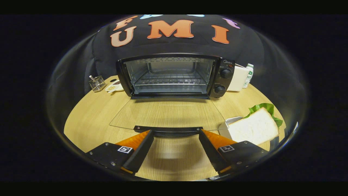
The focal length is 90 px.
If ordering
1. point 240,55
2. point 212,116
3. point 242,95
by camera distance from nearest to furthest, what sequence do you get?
point 212,116 < point 242,95 < point 240,55

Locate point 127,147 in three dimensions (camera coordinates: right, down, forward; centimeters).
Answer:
(-5.3, 5.7, 7.3)

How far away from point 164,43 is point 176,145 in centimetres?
75.5

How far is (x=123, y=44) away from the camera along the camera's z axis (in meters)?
0.529

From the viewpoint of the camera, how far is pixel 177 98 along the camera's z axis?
0.311 metres

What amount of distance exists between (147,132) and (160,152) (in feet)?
0.264

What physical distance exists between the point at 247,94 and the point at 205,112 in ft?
1.083

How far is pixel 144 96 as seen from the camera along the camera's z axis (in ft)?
1.016

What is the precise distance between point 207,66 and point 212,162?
0.303 metres

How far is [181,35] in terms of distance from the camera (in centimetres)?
50.6

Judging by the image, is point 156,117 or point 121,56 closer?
point 156,117

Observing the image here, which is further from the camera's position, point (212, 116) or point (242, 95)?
point (242, 95)

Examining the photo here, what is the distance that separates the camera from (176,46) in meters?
0.584

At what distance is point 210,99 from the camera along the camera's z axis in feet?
1.099

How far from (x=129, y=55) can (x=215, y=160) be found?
91.5 cm

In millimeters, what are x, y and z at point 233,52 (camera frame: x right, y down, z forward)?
(519, -506, 550)

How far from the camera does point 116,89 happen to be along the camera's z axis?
396mm

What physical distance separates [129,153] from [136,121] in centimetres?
20.3

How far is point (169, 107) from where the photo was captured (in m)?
0.302

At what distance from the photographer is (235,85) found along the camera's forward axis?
34.6 centimetres

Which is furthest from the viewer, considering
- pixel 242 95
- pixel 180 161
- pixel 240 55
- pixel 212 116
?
pixel 240 55

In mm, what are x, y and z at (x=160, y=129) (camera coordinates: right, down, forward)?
(-37, 73, 192)

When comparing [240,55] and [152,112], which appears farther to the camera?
[240,55]
